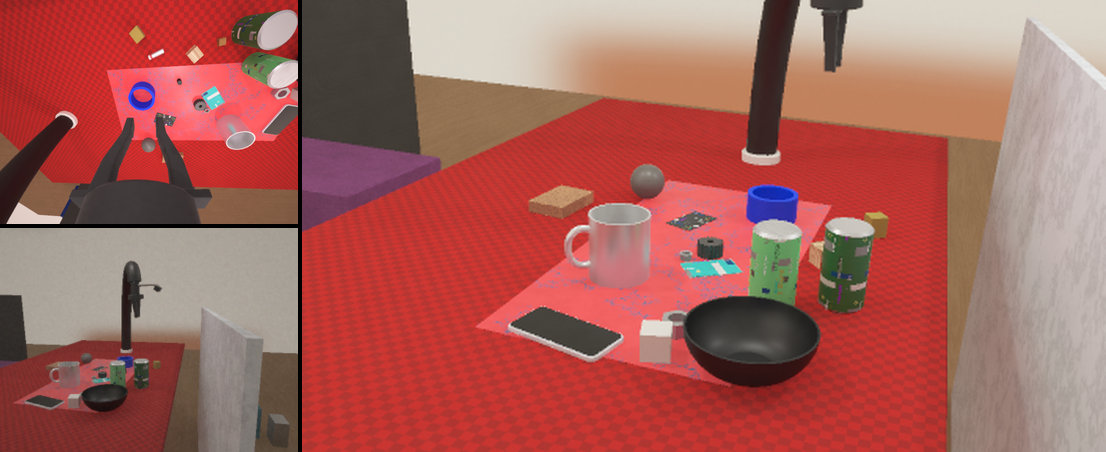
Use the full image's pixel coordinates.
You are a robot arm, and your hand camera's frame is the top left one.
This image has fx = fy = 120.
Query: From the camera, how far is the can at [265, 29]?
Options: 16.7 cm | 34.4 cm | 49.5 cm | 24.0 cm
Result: 24.0 cm
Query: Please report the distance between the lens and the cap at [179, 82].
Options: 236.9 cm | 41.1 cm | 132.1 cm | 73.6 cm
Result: 41.1 cm
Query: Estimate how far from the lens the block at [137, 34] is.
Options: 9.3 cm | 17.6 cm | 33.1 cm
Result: 33.1 cm
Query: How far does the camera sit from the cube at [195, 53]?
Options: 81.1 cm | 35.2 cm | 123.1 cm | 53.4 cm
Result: 35.2 cm
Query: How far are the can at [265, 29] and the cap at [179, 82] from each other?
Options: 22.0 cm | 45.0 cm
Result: 22.0 cm
